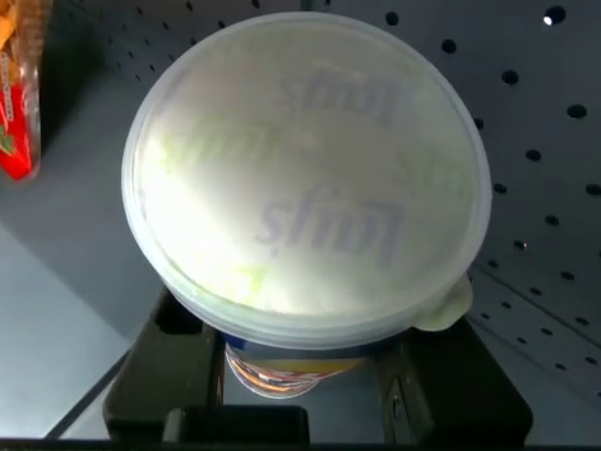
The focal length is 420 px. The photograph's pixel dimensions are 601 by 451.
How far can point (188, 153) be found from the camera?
2.99 inches

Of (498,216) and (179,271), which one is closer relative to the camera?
(179,271)

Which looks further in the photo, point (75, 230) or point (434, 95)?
point (75, 230)

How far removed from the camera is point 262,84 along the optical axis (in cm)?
8.3

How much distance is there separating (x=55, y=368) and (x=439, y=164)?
0.268 metres

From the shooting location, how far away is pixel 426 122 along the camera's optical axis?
0.085 m

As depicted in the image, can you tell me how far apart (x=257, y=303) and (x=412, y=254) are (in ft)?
0.093

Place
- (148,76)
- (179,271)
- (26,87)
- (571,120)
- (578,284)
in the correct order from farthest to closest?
(148,76) → (26,87) → (578,284) → (571,120) → (179,271)

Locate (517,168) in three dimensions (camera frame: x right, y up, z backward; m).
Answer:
(0.100, 0.027, -0.208)

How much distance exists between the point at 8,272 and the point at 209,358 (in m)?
0.273

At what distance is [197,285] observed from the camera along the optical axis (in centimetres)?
6.8

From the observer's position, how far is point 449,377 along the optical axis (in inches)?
3.05

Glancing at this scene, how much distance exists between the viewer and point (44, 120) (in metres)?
0.341

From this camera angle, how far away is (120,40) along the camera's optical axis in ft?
1.110

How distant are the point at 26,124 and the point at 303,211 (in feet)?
0.983

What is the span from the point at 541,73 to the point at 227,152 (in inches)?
5.94

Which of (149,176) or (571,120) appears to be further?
(571,120)

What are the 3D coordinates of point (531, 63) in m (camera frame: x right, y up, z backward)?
(0.089, 0.063, -0.173)

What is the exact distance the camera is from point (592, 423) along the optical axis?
0.914ft

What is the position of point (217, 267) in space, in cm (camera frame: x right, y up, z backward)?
(-1.4, -0.7, -6.9)

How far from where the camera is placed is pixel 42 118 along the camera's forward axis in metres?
0.342

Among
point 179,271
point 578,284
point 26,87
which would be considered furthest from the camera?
point 26,87

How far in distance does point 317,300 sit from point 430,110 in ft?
0.148
